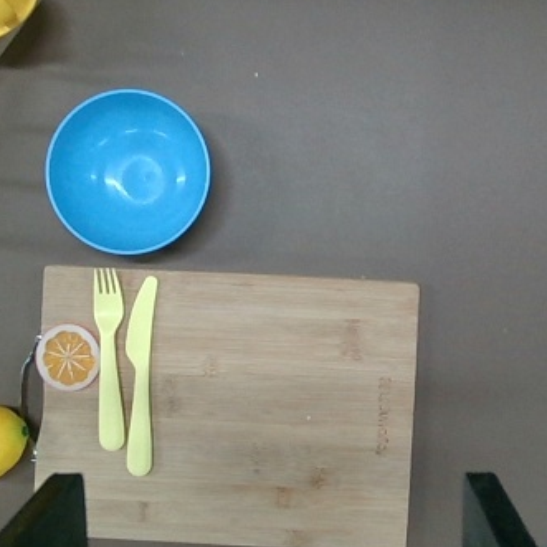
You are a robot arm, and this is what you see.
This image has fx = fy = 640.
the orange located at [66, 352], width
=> 53 millimeters.
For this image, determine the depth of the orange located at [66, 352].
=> 556 millimeters.
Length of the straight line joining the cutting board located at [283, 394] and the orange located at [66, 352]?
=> 192 millimeters.
